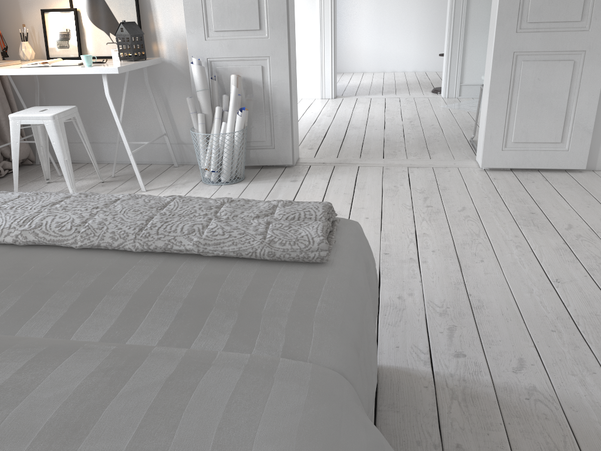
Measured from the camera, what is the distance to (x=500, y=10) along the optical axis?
316 cm

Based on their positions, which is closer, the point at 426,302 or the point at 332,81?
the point at 426,302

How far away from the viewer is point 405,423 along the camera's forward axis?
143 cm

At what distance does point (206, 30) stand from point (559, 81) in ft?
7.45

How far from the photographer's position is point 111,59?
3558mm

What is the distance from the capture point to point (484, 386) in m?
1.55

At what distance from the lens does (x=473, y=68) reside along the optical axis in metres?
6.18

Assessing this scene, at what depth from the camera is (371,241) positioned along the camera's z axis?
255cm

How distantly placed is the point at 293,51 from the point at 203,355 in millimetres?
3148

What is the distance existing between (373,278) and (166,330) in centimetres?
54

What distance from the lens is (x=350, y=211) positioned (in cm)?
299

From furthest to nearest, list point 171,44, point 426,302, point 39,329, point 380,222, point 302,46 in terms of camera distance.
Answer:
point 302,46
point 171,44
point 380,222
point 426,302
point 39,329

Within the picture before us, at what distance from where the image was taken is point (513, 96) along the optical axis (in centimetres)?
334

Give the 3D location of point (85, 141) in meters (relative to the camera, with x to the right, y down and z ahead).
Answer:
(-1.43, -0.54, 3.45)

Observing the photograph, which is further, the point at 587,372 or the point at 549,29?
the point at 549,29

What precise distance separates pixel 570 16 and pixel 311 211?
2.71 meters

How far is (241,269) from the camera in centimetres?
112

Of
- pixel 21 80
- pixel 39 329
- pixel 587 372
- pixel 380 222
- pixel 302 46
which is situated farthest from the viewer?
pixel 302 46

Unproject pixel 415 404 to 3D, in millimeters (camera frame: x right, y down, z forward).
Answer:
(329, 520, 1494)

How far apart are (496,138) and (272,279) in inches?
111

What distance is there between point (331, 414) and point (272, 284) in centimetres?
37

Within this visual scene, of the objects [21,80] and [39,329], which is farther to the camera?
[21,80]

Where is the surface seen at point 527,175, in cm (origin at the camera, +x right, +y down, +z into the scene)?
(149, -31, 343)
